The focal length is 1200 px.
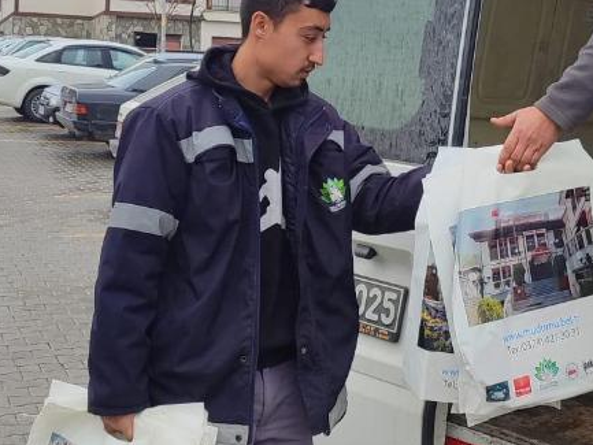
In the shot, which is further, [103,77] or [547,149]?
[103,77]

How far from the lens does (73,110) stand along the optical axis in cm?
1977

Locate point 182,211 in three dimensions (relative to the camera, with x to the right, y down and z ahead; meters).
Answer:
(-0.27, -0.03, 2.94)

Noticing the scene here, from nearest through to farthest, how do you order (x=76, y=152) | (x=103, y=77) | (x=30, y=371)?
1. (x=30, y=371)
2. (x=76, y=152)
3. (x=103, y=77)

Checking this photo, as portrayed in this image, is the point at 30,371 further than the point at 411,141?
Yes

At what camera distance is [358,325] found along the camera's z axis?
330 centimetres

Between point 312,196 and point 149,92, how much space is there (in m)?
16.7

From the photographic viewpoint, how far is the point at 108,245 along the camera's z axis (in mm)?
2890

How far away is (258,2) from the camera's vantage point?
9.91ft

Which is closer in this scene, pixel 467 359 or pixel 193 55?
pixel 467 359

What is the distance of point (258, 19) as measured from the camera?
3.02 m

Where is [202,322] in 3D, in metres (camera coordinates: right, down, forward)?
(-0.23, 0.24, 2.93)

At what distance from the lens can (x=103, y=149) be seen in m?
20.9

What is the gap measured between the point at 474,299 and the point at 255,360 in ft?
1.93

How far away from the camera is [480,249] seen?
3107 millimetres

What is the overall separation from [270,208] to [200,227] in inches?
8.2

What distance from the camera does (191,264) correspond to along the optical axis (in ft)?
9.67

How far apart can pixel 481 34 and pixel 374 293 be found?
1.34m

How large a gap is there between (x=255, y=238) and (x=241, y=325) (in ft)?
0.70

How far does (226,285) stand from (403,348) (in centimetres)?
86

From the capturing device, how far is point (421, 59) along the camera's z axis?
3859 mm

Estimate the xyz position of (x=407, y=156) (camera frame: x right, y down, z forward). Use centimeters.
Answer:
(36, -21, 389)

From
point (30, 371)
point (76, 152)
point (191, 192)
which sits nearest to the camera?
point (191, 192)
